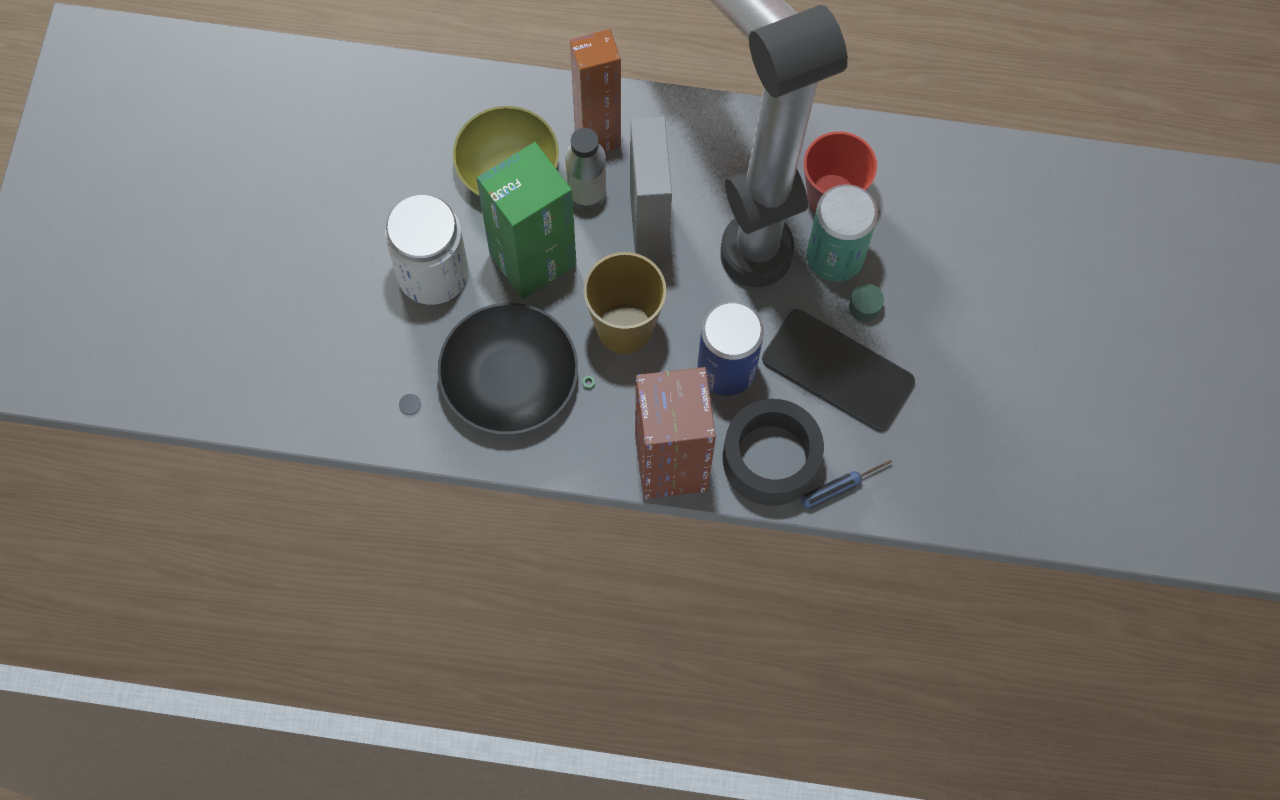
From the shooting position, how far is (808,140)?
210.4 centimetres

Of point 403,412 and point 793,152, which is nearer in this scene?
point 793,152

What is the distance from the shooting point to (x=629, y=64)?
3135mm

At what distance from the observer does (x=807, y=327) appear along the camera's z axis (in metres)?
2.017

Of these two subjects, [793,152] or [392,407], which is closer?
[793,152]

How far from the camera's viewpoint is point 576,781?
146.5 centimetres

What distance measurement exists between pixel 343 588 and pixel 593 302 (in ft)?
3.381

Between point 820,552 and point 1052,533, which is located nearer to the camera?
point 1052,533

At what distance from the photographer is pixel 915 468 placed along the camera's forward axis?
1.972m

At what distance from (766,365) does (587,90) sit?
361 mm

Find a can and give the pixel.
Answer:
(730, 347)

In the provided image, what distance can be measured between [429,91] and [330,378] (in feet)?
1.222

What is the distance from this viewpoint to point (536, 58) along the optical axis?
313.7 centimetres

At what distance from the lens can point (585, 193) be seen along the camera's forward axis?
2.028m

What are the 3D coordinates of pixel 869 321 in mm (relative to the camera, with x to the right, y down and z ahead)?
(258, -88, 2028)

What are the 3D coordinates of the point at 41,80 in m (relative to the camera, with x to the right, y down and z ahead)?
(-0.705, -0.376, 2.122)

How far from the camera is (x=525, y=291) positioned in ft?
6.624

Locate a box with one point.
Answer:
(674, 432)

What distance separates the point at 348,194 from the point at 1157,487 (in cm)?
96.7
